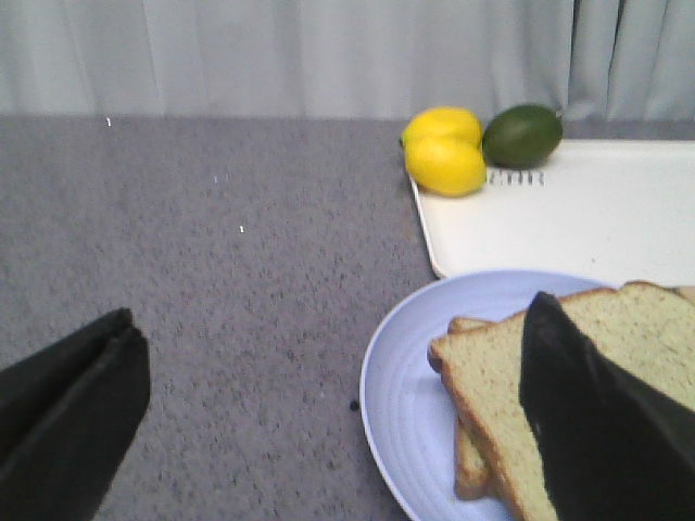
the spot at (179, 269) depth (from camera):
41.6 cm
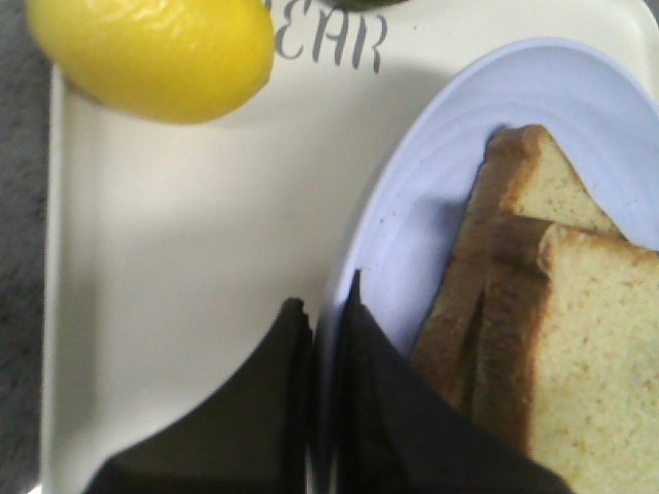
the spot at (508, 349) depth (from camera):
14.9 cm
